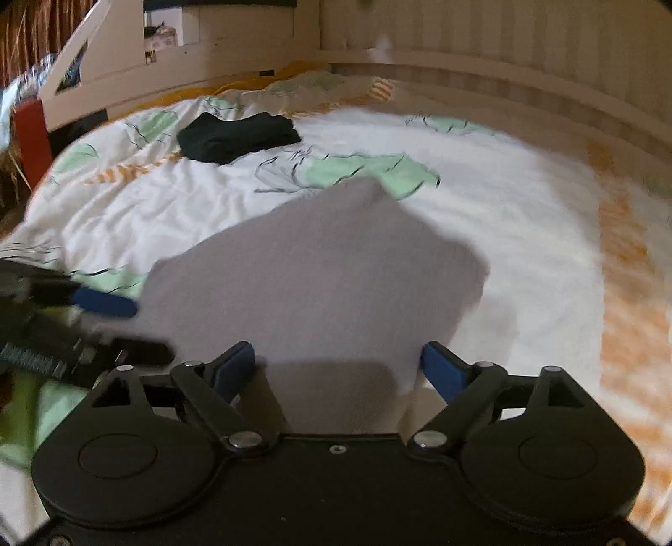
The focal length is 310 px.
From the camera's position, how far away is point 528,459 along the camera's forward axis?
1.74 inches

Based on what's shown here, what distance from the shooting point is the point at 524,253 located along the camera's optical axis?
0.313 m

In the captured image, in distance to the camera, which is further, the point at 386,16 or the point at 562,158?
the point at 386,16

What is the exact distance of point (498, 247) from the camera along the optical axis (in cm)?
32.3

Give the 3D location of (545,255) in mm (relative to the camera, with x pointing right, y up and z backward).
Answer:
(243, 24, -312)

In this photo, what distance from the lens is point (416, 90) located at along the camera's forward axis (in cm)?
105.9

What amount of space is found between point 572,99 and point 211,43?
52.77 inches

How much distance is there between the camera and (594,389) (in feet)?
0.558

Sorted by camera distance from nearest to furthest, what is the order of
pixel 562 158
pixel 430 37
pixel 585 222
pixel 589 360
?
pixel 589 360 → pixel 585 222 → pixel 562 158 → pixel 430 37

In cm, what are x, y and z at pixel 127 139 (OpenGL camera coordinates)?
(-53.1, 34.2, -59.7)

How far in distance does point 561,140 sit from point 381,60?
81.1 cm

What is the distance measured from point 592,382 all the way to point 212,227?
1.412ft

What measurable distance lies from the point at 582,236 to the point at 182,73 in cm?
126.9

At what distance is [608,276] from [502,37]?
1033 millimetres

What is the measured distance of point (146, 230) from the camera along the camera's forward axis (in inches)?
14.05

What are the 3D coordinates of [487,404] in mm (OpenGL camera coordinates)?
(38, -33, -69)

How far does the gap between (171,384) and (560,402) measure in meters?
0.115

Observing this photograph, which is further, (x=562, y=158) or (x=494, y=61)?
(x=494, y=61)

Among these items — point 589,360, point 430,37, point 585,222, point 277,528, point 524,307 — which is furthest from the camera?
point 430,37

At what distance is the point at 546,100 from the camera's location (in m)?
0.797

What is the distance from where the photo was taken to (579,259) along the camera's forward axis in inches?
11.96

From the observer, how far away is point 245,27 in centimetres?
95.2

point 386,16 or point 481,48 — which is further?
point 386,16
